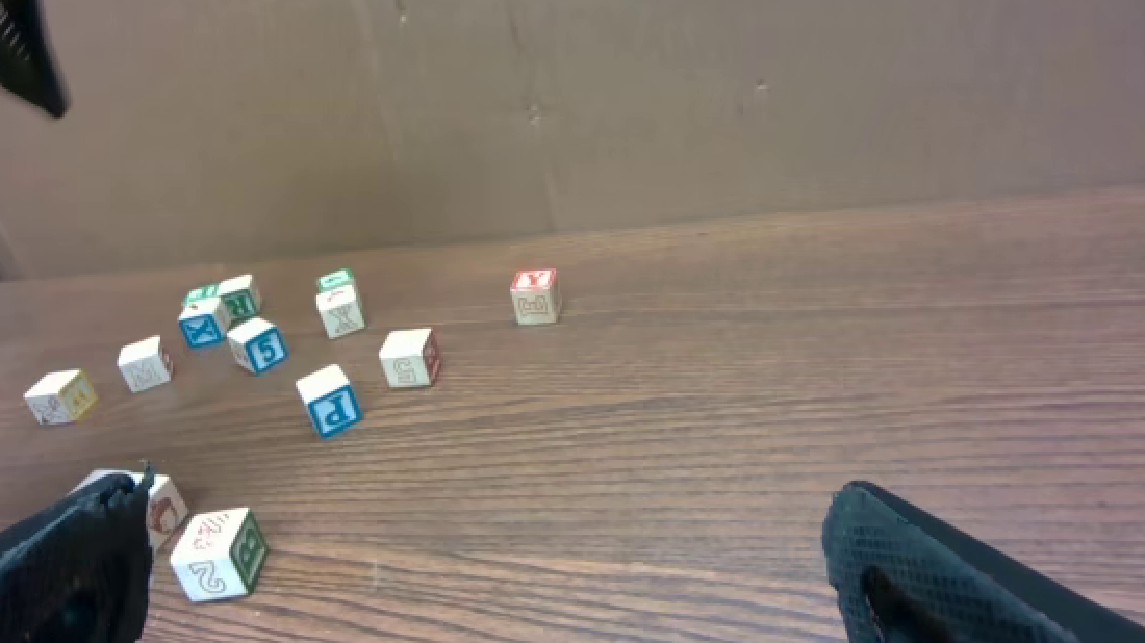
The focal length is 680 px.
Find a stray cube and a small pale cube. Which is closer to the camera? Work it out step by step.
Stray cube: at (411, 352), depth: about 44.9 cm
Small pale cube: at (257, 344), depth: about 52.0 cm
Depths: 44.9 < 52.0
Closer: stray cube
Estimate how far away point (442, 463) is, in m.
0.388
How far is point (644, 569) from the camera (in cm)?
29.6
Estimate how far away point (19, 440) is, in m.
0.507
